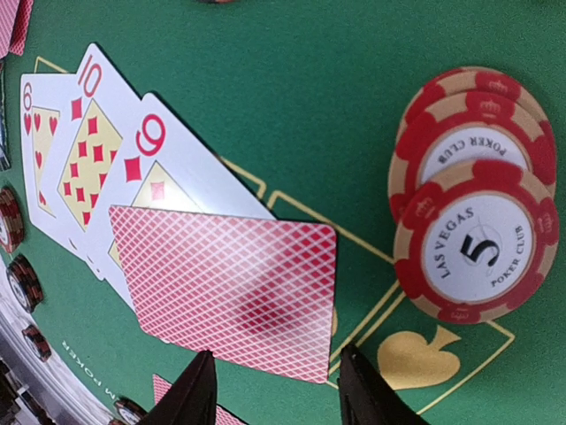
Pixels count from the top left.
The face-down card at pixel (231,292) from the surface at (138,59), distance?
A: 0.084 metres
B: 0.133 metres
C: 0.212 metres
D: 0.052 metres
A: 0.084 metres
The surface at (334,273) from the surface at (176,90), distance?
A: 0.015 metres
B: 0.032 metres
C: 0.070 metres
C: 0.070 metres
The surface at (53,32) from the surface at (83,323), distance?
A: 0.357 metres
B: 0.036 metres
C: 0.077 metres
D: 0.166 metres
D: 0.166 metres
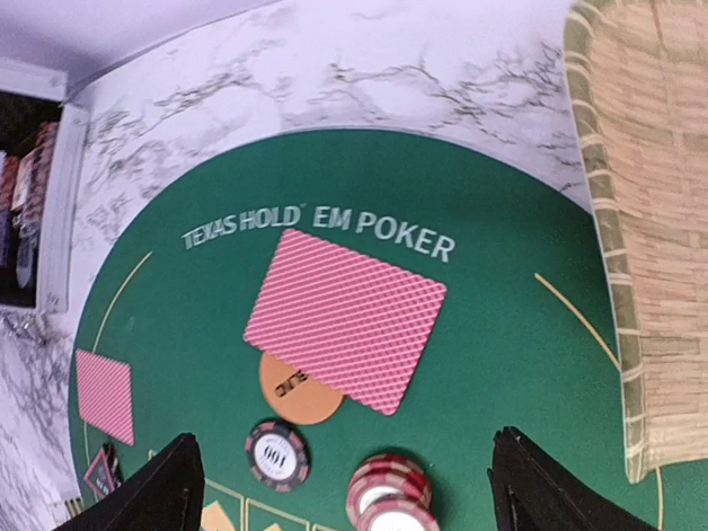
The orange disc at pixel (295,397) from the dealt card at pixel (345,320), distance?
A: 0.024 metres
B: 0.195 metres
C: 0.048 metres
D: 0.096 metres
C: 0.048 metres
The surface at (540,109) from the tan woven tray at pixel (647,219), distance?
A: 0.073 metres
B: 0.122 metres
A: 0.073 metres
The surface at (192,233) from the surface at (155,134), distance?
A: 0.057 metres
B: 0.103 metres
B: 0.103 metres
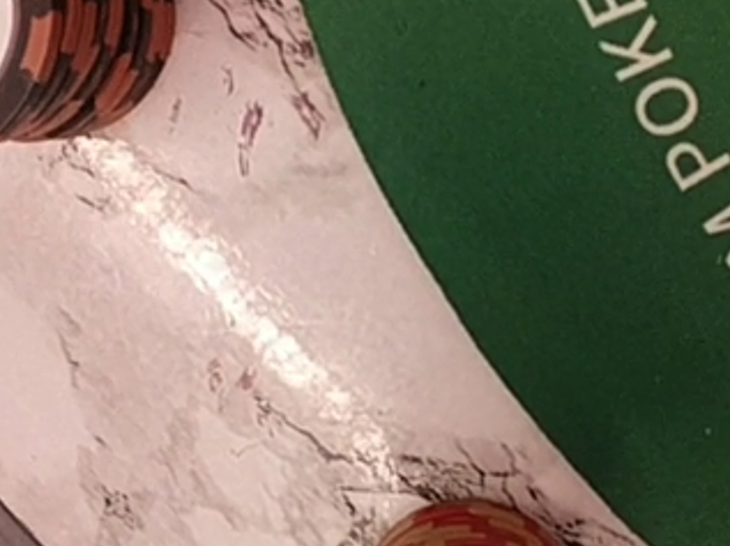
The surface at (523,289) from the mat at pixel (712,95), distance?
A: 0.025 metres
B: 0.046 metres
B: 0.046 metres
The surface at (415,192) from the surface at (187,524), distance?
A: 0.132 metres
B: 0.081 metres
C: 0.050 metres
B: 0.081 metres
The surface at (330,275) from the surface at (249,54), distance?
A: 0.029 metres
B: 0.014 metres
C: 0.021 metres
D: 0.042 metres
D: 0.042 metres
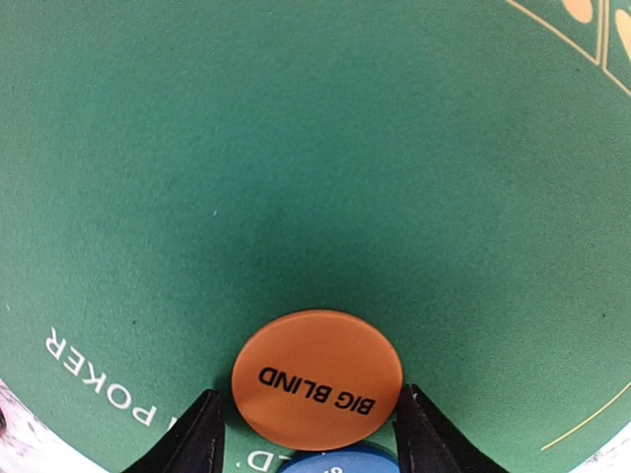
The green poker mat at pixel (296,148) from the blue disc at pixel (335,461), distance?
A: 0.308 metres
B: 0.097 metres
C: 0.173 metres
B: 0.097 metres
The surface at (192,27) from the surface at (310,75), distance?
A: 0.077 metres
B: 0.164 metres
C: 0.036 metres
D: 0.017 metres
C: 0.036 metres
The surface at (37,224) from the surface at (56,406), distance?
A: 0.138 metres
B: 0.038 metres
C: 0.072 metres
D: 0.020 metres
C: 0.072 metres
